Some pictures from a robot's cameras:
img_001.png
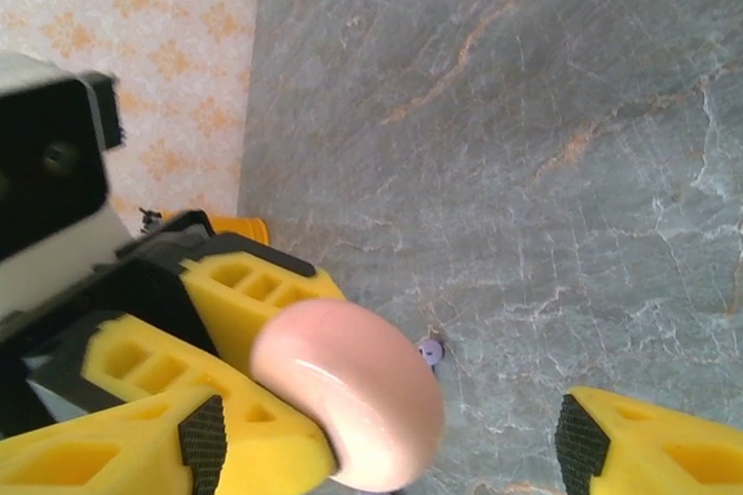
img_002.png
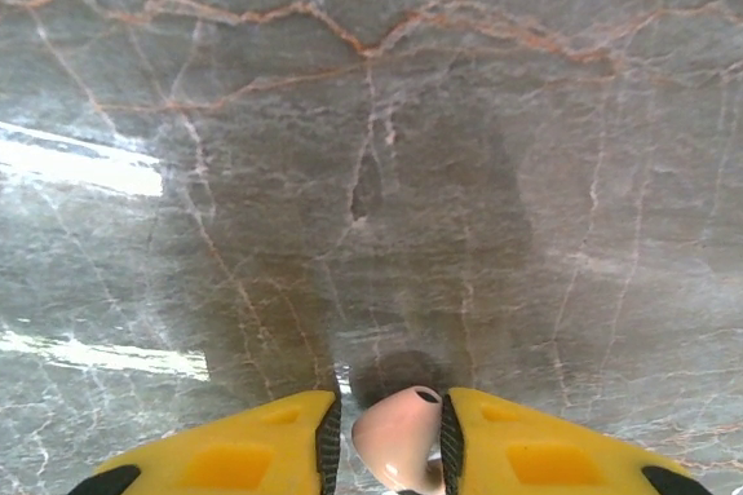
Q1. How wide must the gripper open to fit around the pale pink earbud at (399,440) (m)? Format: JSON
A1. {"estimate_m": 0.015}

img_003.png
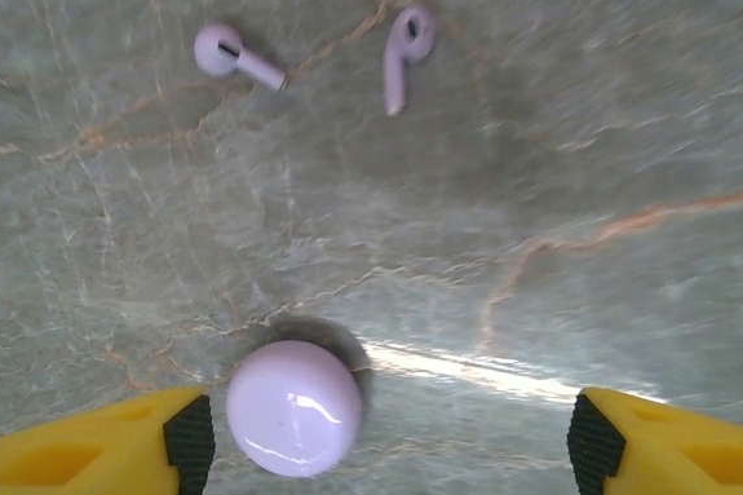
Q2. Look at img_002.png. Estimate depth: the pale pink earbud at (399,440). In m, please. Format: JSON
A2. {"estimate_m": 0.086}

